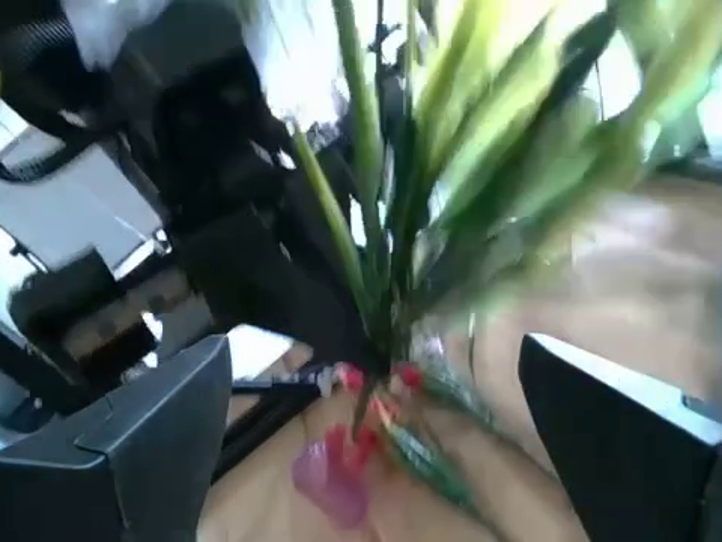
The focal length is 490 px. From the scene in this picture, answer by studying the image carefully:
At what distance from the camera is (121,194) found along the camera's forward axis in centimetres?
290.2

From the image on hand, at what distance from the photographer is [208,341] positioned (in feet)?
0.314

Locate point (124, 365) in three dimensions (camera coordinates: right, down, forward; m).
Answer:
(-0.094, 0.037, 0.190)

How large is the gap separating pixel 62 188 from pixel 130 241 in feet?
1.577

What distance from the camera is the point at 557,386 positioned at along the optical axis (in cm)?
9.2

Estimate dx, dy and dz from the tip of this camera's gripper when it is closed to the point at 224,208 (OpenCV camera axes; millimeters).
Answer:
(-58, -42, 76)

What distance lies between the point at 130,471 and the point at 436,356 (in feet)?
1.783

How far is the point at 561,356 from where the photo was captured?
0.302 feet

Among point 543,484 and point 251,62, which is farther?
point 543,484

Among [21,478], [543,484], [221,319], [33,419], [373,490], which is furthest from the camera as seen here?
[33,419]

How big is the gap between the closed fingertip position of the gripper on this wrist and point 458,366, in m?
0.473

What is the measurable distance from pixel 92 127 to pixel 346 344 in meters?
0.143

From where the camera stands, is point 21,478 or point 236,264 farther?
point 236,264

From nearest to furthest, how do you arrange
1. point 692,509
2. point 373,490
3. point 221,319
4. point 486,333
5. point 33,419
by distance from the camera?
point 692,509, point 221,319, point 373,490, point 486,333, point 33,419

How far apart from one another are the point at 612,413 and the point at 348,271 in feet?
0.364

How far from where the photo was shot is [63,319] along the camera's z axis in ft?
0.522

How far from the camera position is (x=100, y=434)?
61 mm

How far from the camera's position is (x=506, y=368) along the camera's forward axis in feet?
1.694

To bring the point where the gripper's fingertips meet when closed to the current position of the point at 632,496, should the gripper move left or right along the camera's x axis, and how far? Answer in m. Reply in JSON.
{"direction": "right", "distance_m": 0.035}

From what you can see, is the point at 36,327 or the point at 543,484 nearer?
the point at 36,327

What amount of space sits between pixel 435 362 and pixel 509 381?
101 millimetres

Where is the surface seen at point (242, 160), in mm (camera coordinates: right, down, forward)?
(-47, -44, 193)

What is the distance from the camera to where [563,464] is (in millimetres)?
92

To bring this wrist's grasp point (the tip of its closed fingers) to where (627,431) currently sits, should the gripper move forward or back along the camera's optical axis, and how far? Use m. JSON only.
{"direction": "back", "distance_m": 0.035}

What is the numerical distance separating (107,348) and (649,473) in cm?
17.4

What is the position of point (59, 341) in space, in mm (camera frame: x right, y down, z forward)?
(-102, 24, 161)

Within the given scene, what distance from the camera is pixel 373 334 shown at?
0.553 ft
